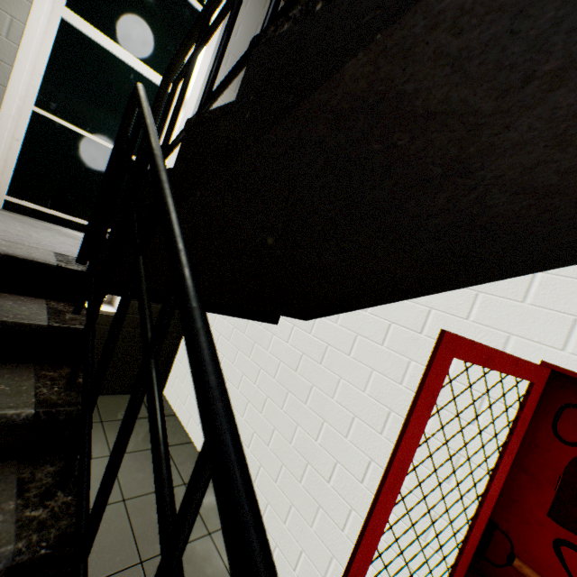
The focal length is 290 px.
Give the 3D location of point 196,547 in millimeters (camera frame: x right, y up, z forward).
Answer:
(-664, -1864, 2074)

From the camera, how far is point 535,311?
55.2 inches

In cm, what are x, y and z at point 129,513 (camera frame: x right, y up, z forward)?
(-118, -167, 214)

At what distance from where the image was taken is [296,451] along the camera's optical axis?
2.19 m

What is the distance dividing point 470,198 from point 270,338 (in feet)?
6.81

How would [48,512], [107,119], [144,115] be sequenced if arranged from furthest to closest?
1. [107,119]
2. [144,115]
3. [48,512]

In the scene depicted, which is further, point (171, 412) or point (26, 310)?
point (171, 412)

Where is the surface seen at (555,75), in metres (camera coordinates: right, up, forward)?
(0.47, 0.37, 0.50)

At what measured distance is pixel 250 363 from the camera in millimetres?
2770

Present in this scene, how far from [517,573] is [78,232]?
3.80 m

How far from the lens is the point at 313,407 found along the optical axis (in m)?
2.16

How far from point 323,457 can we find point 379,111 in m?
2.11

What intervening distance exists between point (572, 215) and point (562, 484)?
1087 mm

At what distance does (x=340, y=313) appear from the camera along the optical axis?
2160mm

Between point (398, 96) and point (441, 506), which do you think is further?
point (441, 506)

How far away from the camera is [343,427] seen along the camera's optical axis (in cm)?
196

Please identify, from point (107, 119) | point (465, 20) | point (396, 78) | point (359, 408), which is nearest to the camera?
point (465, 20)

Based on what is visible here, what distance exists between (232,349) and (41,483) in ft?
7.07

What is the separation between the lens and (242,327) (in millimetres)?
2982

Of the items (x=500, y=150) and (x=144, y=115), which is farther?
(x=144, y=115)

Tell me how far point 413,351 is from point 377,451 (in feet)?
2.15

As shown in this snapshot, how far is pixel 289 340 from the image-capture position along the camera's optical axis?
2.48 metres

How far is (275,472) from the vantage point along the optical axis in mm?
2277
